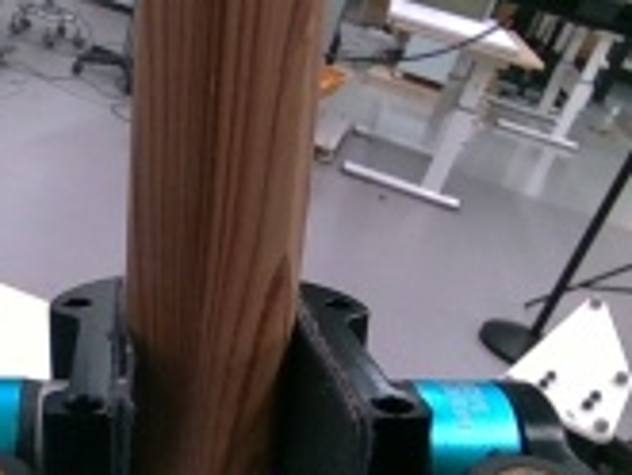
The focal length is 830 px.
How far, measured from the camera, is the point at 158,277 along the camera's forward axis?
0.290ft

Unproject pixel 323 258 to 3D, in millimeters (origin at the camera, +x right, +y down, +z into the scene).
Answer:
(14, 70, 2766)

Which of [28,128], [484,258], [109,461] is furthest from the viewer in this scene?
[484,258]

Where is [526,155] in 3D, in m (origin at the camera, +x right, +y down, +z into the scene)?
(1.105, -0.436, 4.982)

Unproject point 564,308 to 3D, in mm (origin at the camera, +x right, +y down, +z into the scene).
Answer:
(815, 249, 3069)

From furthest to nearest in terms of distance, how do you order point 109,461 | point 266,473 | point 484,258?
point 484,258 → point 266,473 → point 109,461

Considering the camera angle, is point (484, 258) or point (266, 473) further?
point (484, 258)

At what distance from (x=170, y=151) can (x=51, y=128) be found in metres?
3.153

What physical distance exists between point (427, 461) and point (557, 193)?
14.697ft

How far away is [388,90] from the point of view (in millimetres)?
4921

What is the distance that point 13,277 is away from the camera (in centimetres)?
200.7

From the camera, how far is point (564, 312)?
302.1 centimetres

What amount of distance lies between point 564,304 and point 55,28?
9.370ft

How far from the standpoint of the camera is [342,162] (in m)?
3.767

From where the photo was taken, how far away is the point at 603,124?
5602 mm

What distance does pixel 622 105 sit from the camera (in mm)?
5809

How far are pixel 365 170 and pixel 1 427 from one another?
3670 mm

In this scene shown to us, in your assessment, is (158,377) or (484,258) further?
(484,258)

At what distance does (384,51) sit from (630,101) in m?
1.736

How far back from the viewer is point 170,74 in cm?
8.2

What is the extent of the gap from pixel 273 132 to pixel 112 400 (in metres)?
0.031

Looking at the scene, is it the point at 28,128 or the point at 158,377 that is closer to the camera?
the point at 158,377

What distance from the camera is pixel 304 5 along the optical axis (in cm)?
8.2
